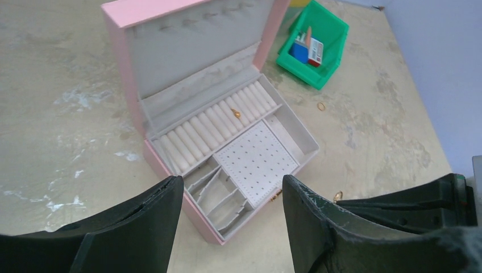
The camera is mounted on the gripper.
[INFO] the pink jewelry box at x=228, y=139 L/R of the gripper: left
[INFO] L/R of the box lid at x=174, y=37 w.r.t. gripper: left
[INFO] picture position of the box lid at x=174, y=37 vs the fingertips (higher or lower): higher
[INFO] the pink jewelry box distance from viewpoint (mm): 372
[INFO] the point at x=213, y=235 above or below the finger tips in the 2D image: below
